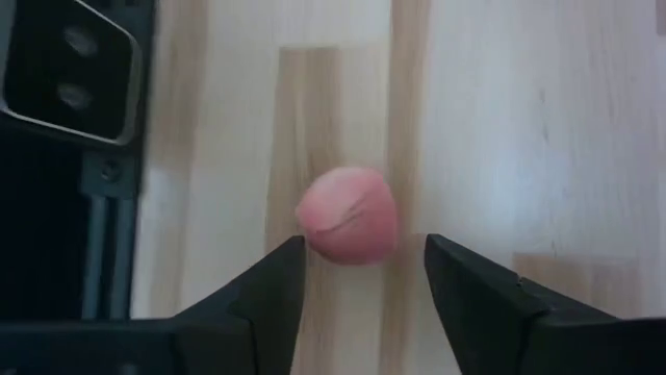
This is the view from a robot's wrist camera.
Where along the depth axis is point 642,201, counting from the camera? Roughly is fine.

11 cm

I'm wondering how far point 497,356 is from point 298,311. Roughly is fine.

5 cm

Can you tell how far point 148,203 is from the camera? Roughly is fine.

14 cm

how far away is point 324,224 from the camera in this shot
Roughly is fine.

11 cm

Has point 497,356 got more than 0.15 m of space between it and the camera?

no

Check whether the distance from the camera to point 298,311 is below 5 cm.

no

